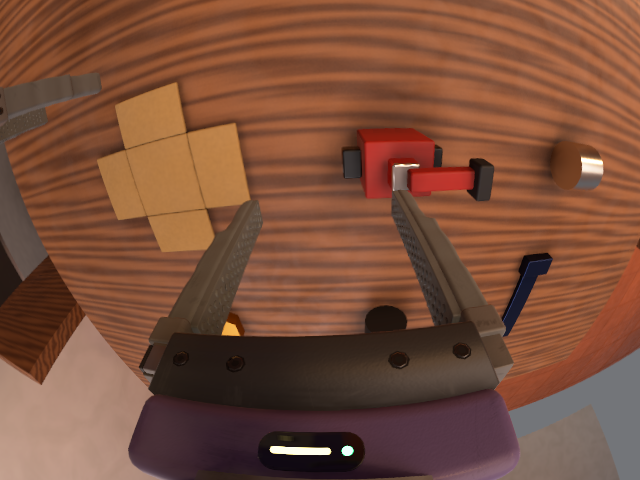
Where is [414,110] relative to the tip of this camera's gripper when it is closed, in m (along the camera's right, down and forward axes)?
(0.079, -0.093, 0.046)

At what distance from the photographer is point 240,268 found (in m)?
0.125

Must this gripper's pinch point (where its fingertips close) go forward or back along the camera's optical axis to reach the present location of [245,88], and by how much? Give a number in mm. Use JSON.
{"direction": "forward", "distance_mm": 39}

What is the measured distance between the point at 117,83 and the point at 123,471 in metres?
2.594

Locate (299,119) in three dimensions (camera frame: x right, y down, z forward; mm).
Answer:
(-18, -104, 221)

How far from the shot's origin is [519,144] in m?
0.219

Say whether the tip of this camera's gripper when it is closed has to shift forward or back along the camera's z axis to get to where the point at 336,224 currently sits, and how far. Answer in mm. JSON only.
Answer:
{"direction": "forward", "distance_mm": 110}

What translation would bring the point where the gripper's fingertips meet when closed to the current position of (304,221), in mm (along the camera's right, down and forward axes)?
(-19, 2, 109)

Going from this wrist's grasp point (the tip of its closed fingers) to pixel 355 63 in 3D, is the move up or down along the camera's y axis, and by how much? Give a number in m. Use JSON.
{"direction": "up", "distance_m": 0.125}

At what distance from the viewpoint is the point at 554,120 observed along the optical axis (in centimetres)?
19.9

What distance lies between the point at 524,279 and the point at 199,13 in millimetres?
481

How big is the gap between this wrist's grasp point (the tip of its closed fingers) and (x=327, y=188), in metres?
0.093

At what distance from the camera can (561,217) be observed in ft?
0.852

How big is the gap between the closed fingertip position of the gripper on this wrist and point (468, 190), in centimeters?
10.2

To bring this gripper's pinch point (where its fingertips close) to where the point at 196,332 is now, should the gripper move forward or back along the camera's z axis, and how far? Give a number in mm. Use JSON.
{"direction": "back", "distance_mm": 85}

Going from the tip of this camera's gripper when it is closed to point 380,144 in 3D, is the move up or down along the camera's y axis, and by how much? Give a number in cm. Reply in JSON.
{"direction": "up", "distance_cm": 4.5}

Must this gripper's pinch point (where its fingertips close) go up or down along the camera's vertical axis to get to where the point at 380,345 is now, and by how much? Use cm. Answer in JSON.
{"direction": "down", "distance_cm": 4.4}

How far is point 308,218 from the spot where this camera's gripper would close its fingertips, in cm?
10.8

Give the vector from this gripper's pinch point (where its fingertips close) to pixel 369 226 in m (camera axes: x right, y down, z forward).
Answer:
(0.047, 0.007, 0.110)

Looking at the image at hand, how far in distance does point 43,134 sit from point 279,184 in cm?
33.7
